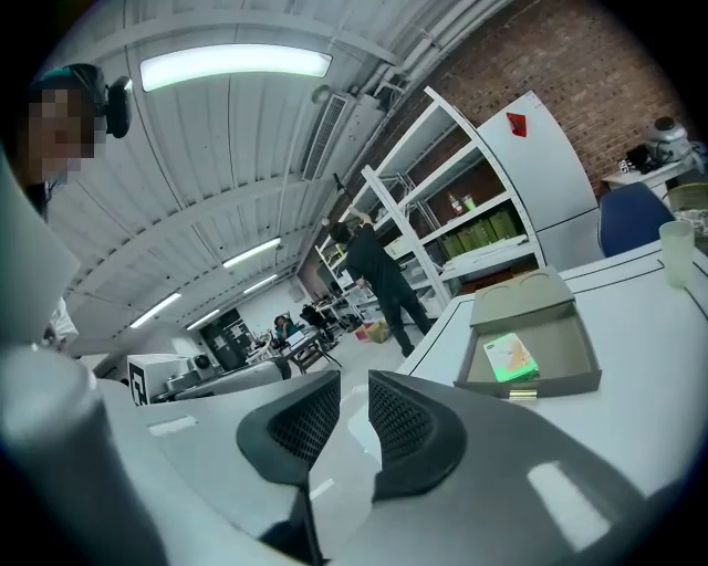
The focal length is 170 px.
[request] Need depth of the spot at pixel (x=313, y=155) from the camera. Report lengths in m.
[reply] 1.75 metres
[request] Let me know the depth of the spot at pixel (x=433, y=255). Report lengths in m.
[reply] 1.86 metres
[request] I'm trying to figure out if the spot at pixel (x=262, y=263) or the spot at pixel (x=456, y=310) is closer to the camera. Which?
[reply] The spot at pixel (x=456, y=310)
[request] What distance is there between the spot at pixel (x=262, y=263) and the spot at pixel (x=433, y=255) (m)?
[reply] 4.42 metres
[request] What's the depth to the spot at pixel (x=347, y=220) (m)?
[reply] 2.44 metres
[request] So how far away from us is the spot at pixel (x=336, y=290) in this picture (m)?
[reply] 4.14 metres
